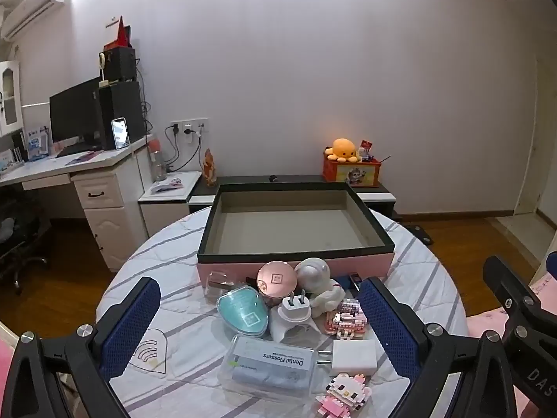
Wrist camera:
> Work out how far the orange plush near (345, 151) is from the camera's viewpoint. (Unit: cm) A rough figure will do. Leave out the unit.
129
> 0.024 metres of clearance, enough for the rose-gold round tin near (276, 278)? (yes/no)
no
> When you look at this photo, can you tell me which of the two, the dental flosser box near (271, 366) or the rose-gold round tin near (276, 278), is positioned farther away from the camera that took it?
rose-gold round tin
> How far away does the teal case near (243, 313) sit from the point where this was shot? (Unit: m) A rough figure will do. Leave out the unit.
0.26
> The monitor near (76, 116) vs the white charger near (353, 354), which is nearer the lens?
white charger
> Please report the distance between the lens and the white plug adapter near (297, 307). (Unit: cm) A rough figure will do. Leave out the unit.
24
